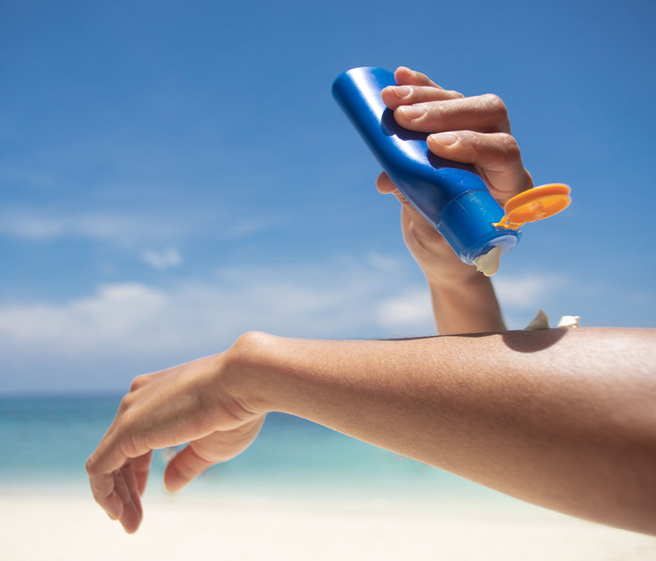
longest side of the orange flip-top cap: 0.05 m
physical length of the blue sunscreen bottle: 0.15 m
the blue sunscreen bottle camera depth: 0.40 m
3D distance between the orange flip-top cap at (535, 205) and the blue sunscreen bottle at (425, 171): 0.08 m
